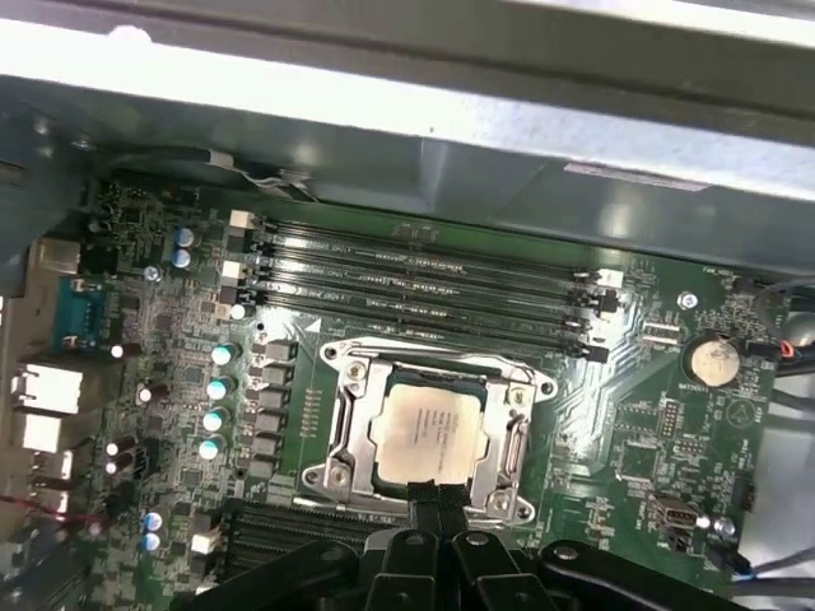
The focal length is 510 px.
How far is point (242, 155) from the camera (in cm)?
17.4
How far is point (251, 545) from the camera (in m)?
0.224
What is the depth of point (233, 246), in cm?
20.3
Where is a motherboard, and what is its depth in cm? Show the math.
Position in the image: (321, 355)
Edges: (121, 392), (751, 480)
Span in pixels = sqrt((751 - 121)^2 + (480 - 392)^2) = 636 px
Physical span: about 28.4 cm
Distance from the camera = focal length * physical span / span in pixels = 510 * 28.4 / 636 = 22.8 cm
